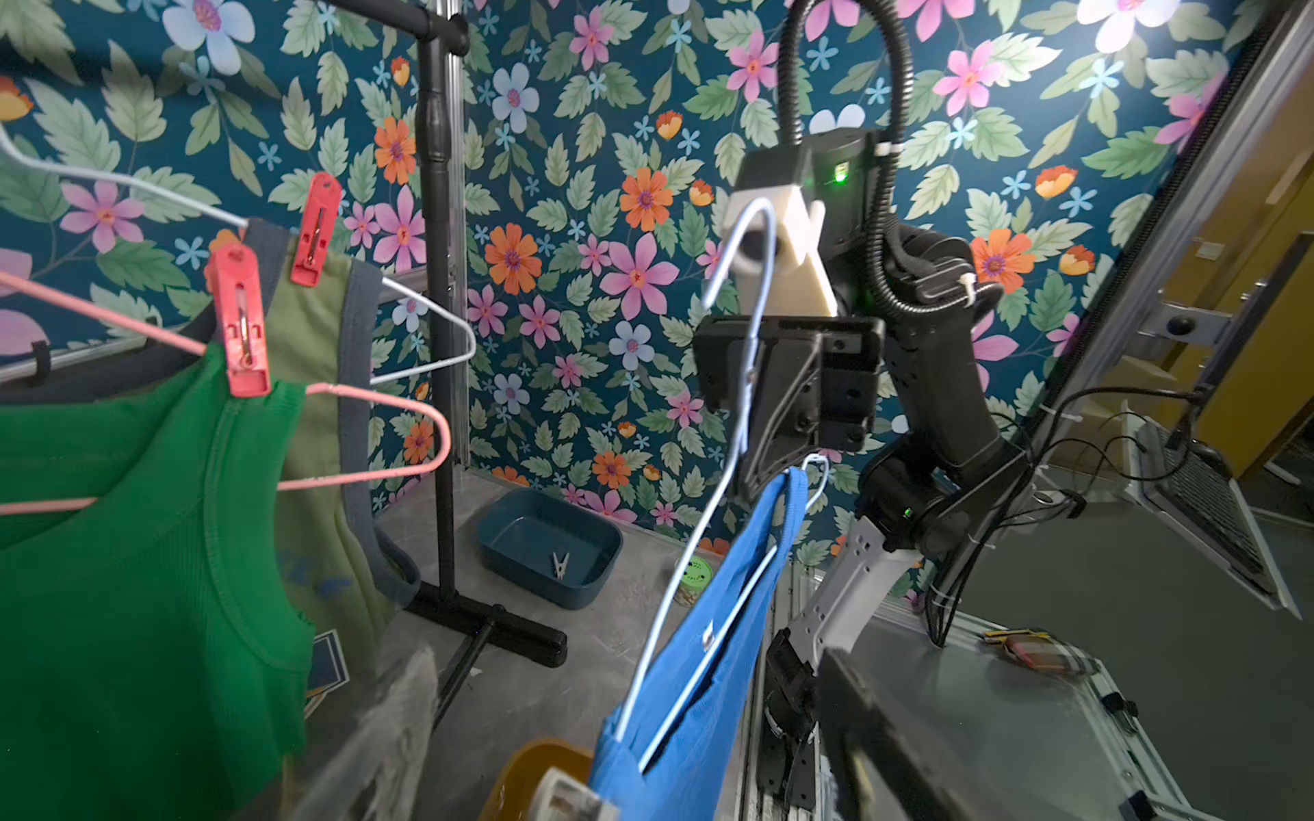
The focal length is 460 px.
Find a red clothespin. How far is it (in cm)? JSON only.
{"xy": [326, 189], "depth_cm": 24.0}
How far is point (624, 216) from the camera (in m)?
0.770
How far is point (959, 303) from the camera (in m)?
0.320
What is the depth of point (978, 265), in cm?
63.4
